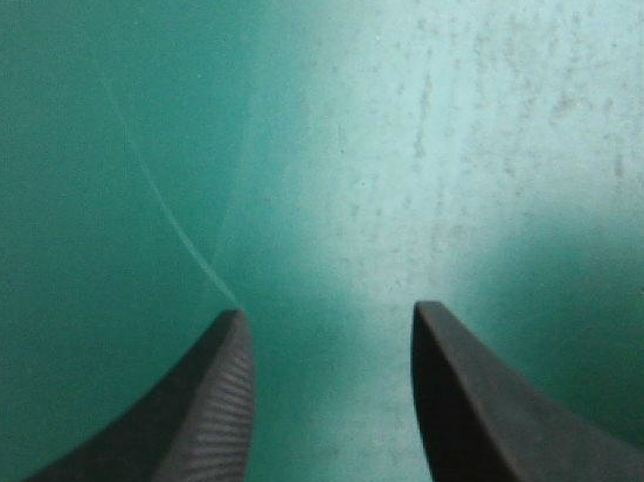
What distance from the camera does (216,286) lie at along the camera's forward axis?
0.22 meters

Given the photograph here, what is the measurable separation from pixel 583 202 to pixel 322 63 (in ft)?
0.38

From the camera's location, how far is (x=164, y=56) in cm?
22.3

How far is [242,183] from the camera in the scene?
0.729ft

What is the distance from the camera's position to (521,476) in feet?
0.21

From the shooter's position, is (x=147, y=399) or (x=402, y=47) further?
(x=402, y=47)

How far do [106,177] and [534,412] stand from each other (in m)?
0.18

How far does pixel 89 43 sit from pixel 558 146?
18.9cm

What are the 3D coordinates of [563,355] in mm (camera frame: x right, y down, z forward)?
(92, 43, 225)

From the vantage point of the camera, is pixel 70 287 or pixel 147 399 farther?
pixel 70 287

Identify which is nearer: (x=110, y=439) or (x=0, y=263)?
(x=110, y=439)

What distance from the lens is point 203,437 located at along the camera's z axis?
0.08 meters

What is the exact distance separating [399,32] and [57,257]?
0.518 feet

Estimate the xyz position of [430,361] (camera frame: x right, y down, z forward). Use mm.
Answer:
(19, 21, 102)

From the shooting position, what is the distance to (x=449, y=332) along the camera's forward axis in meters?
0.10

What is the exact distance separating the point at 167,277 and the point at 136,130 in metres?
0.06

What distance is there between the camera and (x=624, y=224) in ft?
0.75

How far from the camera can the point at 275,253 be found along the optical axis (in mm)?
221

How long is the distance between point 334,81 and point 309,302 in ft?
0.29

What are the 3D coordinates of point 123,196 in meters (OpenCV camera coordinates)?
(-0.075, -0.017, 0.220)

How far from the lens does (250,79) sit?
0.22 metres
